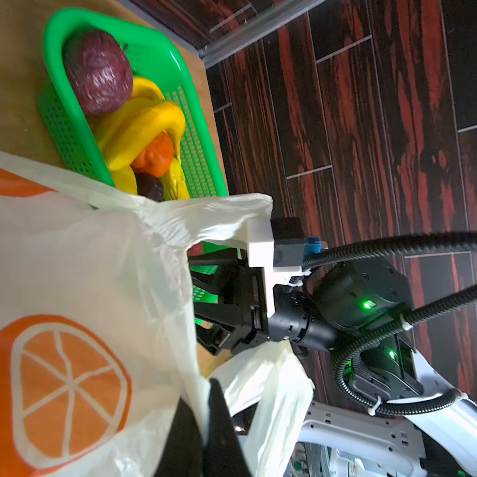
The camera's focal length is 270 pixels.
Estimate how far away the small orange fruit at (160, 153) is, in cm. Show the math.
Real span ≈ 6.3 cm
Endpoints: (143, 173), (171, 142)
Span in pixels = √((171 − 143)² + (173 − 142)²) = 42 px
Depth = focal length × real span / span in pixels = 270 × 6.3 / 42 = 40.5 cm
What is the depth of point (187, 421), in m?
0.070
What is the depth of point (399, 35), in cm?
53.8
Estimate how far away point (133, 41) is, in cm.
34.8
